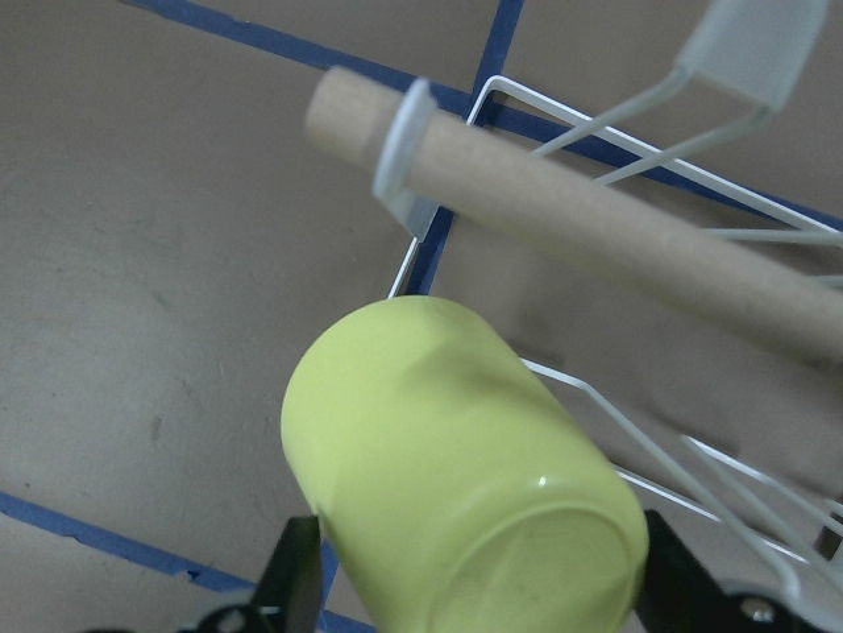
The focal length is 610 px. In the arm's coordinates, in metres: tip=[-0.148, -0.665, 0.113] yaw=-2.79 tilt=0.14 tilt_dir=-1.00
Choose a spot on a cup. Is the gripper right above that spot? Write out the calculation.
Cup: pixel (448, 462)
Where the gripper would land: (469, 537)
Offset right in the picture ≈ -0.005 m
Offset up in the picture ≈ 0.028 m
Picture right, in the arm's axes = (cos(yaw), sin(yaw)) = (cos(-2.79), sin(-2.79)) = (-0.939, -0.344)
Picture up, in the arm's axes = (-sin(yaw), cos(yaw)) = (0.344, -0.939)
Move = offset right × picture right + offset up × picture up = -0.005 × (-0.939, -0.344) + 0.028 × (0.344, -0.939) = (0.014, -0.025) m
Goal = tip + move = (-0.148, -0.665) + (0.014, -0.025) = (-0.134, -0.690) m
Distance to move = √(0.014² + (-0.025)²) = 0.029 m
Lined up (within 0.02 m)? 0.029 ≥ 0.02, so no
